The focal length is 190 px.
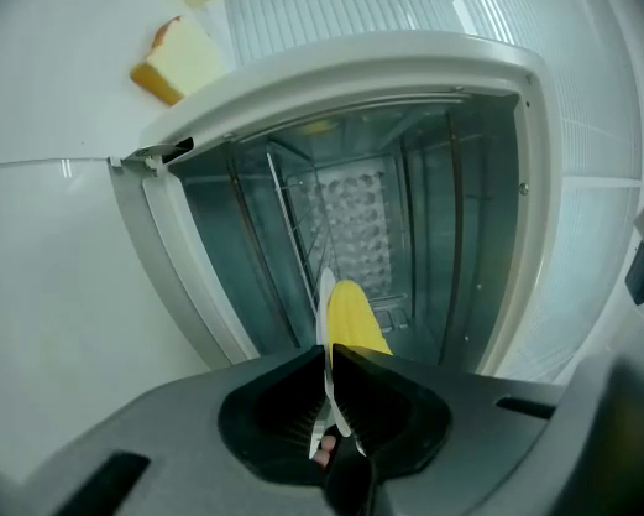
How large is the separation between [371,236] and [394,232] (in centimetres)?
4.6

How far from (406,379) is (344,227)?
0.998 feet

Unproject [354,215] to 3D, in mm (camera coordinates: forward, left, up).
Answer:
(334, -59, 77)

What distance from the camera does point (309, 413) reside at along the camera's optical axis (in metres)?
0.085

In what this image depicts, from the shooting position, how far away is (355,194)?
0.315 metres

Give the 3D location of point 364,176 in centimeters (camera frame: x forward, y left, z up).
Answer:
(29.8, -7.2, 13.9)

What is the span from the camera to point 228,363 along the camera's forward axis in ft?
0.499

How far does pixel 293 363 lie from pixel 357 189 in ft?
0.968

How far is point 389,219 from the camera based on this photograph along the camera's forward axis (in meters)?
0.329

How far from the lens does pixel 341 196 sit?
31.8 cm

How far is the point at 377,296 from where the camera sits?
40.0 centimetres

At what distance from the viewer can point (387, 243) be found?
351 mm

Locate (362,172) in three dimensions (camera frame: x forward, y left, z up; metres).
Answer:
(0.295, -0.069, 0.145)

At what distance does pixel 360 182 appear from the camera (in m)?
0.304

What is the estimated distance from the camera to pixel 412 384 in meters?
0.056
